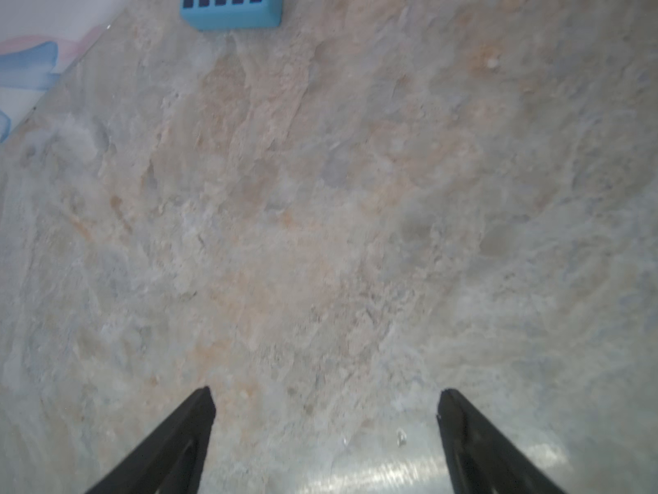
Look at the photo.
> Estimate, in the real 3D scene, the distance from the surface at (x=221, y=239) to the surface at (x=97, y=213). Roughly is fine.
It's about 122 millimetres.
> Estimate, in the real 3D scene, the distance from the surface at (x=638, y=481) to the surface at (x=412, y=220). Roughly is fine.
It's about 142 millimetres.
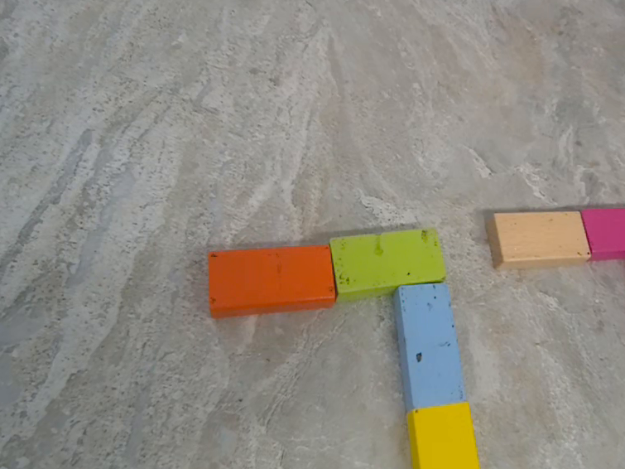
> Estimate, in the real 3D scene, the distance from the surface at (x=252, y=229) to the surface at (x=300, y=408). Roughly is fine.
It's about 94 millimetres.
> Estimate, in the real 3D scene, the distance from the surface at (x=468, y=230) to the surface at (x=341, y=313). Roughly is fine.
It's about 91 millimetres.
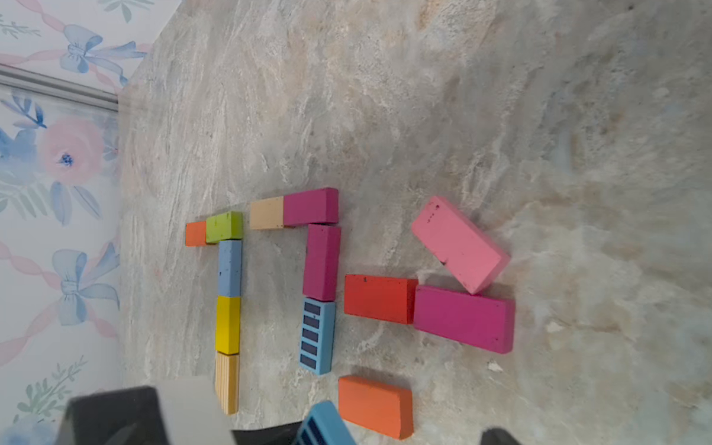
> Estimate, in the real 3D scene, the distance from the surface at (x=271, y=383) to the surface at (x=324, y=333). Roughly is fine.
It's about 110 millimetres.
> Estimate, in the real 3D scene, the distance from the surface at (x=121, y=402) to the surface at (x=18, y=70). Roughly is fine.
It's about 936 millimetres.
